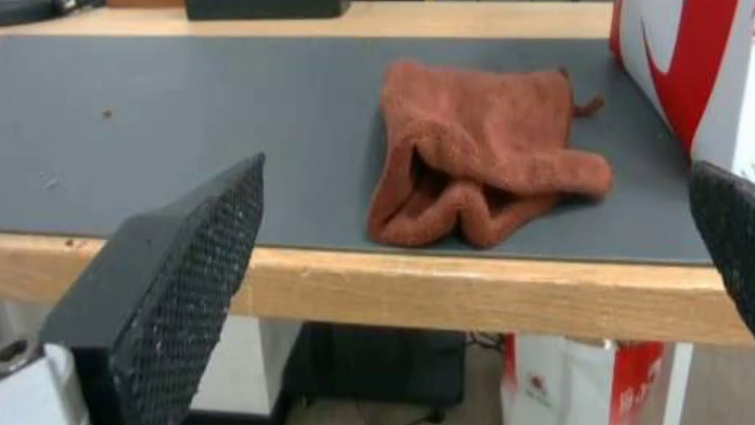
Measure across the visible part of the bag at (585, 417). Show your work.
Real size ≈ 26.2 cm
Endpoints: (503, 413), (637, 420)
Apparent size = √((637 − 503)² + (420 − 413)²) = 134 px
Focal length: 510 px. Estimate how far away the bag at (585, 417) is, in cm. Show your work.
Distance from the camera = focal length × real size / apparent size = 510 × 26.2 / 134 = 99.7 cm
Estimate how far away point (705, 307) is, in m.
0.217
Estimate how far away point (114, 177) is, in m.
0.307
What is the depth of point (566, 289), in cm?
22.3
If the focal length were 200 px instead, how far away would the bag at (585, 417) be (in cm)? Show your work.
Distance from the camera = focal length × real size / apparent size = 200 × 26.2 / 134 = 39.1 cm
